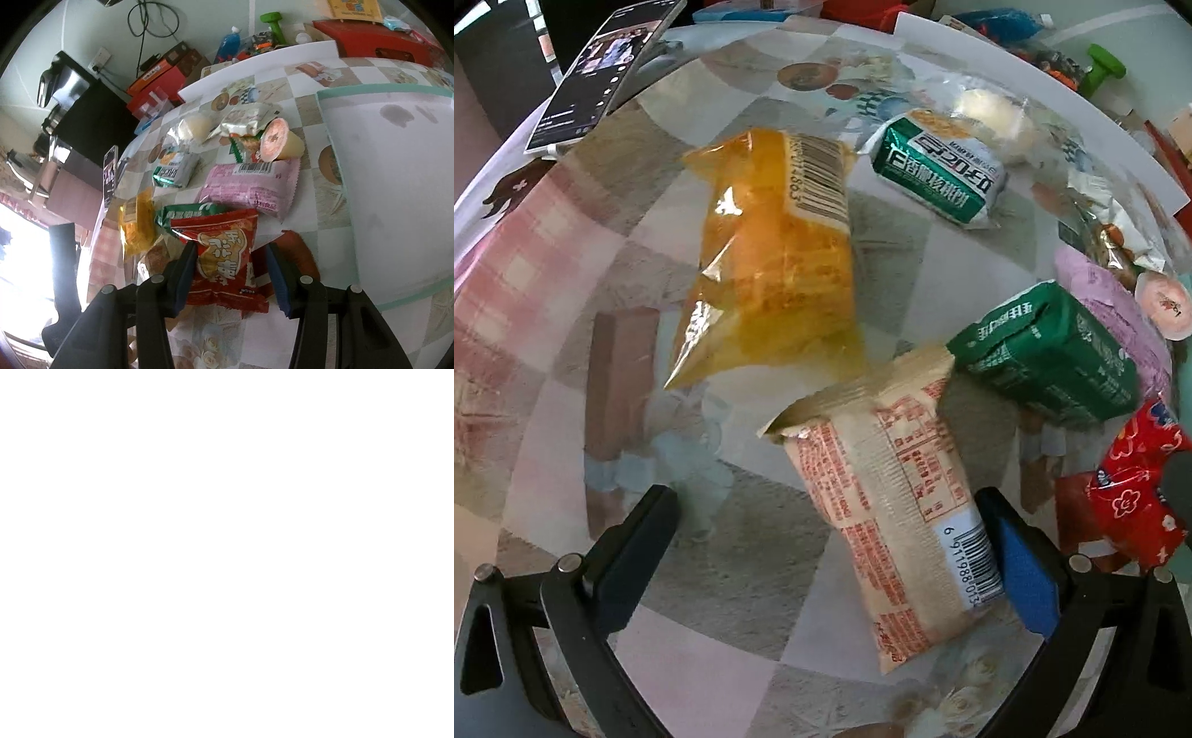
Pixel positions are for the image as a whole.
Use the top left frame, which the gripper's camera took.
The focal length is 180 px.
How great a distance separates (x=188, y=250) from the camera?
0.339 feet

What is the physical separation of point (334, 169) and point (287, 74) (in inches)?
8.39

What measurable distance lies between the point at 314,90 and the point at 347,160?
139mm

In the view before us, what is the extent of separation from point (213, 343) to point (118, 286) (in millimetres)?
202

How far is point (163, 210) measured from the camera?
17.5 centimetres

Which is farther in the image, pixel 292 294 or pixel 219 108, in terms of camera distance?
pixel 219 108

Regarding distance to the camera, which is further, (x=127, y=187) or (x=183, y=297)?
(x=127, y=187)

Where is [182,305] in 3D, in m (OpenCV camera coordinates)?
(-0.024, 0.052, 0.073)

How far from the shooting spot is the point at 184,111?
34.8 cm

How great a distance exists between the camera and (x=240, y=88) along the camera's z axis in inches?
11.16

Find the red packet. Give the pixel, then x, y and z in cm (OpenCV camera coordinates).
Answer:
(227, 261), at (-0.2, 4.0, 11.0)

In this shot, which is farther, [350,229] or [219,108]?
[219,108]

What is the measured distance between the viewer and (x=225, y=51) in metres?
0.433

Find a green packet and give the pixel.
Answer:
(196, 211)

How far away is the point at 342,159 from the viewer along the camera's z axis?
0.486ft

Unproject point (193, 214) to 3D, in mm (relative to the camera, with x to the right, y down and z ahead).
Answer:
(-35, 13, 163)

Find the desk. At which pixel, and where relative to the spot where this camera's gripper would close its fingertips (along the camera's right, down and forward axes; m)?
(284, 93), offset (0.084, -0.204, 0.101)

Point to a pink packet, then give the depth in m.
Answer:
[250,187], 0.151 m

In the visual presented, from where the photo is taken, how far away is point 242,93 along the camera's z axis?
10.85 inches

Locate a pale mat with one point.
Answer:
(397, 170)

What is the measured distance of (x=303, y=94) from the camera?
21.3 cm

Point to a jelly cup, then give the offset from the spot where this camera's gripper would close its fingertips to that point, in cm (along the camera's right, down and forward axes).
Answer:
(279, 141), offset (4.5, -9.2, 2.3)

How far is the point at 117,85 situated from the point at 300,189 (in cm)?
98.5
